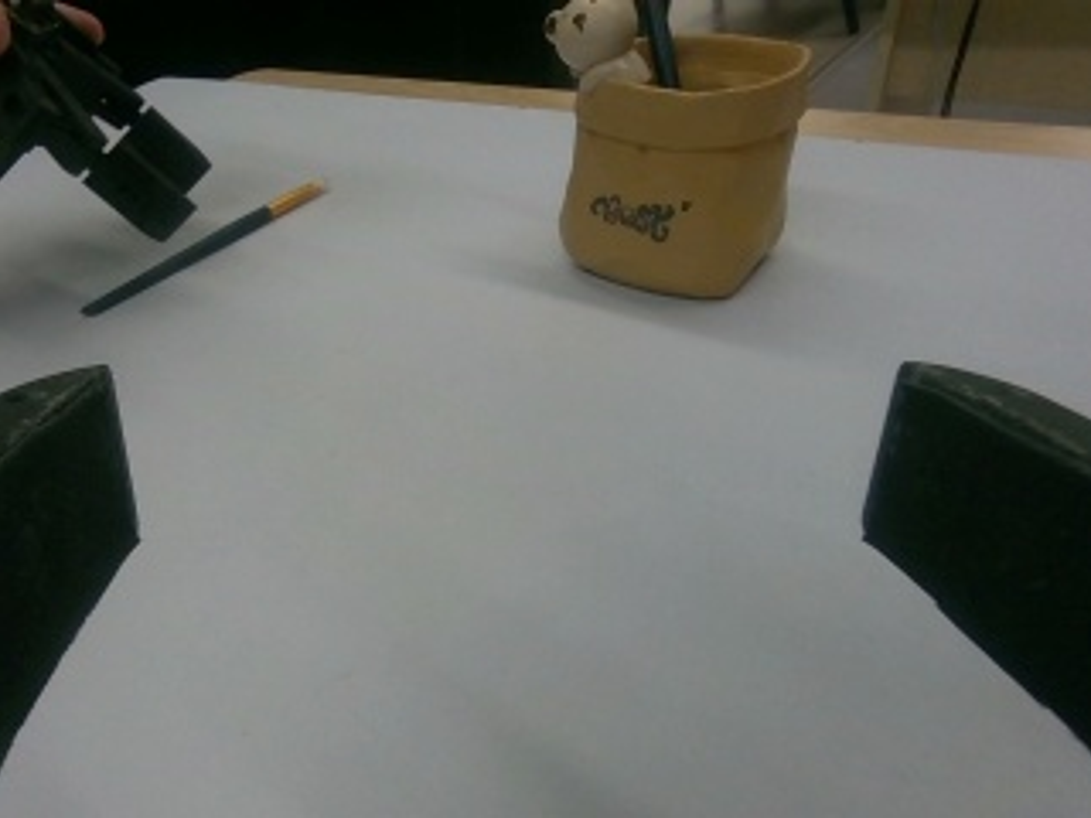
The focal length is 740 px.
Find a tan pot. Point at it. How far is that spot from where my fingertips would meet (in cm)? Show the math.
Where the fingertips would meet: pixel (504, 465), depth ≈ 11.2 cm
Tan pot: pixel (690, 168), depth ≈ 24.8 cm
Forward = object depth − fingertip depth = 24.8 − 11.2 = 13.6 cm
Right of the fingertips ≈ 7.4 cm
Down from the fingertips ≈ -9.0 cm
Straight-line distance = √(forward² + right² + down²) = √(13.6² + 7.4² + (-9.0)²) = 17.9 cm
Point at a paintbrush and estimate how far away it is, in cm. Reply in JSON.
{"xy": [199, 253], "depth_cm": 36.9}
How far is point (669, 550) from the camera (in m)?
0.187
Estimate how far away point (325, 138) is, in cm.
49.5
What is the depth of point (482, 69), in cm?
148.9
